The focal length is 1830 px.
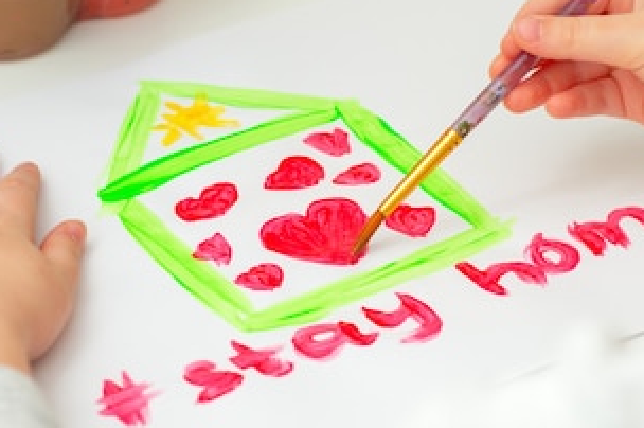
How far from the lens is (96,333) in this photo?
31.1 inches

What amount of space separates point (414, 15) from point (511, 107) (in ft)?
0.37

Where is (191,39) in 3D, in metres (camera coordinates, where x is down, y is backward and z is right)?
(-0.09, -0.98, -0.07)

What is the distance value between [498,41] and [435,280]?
0.21 m

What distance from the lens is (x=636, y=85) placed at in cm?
93

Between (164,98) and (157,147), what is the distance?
0.15ft

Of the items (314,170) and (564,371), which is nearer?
(564,371)

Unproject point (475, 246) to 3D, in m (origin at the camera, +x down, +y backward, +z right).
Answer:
(0.02, -0.85, 0.07)

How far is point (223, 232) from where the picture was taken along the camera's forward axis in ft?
2.79

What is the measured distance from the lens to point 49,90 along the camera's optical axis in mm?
935

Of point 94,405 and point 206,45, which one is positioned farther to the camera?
point 206,45

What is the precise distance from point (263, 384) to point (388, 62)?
26cm

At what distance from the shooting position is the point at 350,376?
30.6 inches

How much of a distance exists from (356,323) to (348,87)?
7.2 inches

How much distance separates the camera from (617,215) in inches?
34.7

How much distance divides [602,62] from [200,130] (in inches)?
7.9

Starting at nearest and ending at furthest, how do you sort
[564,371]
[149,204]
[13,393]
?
[564,371]
[13,393]
[149,204]

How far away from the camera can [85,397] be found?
76cm

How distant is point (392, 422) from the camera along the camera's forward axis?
76 cm

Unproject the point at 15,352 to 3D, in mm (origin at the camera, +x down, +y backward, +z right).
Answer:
(56, -743, -124)

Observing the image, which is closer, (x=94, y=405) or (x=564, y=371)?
(x=564, y=371)

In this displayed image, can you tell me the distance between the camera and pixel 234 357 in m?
0.78

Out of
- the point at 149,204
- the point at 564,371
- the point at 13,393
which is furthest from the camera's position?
the point at 149,204
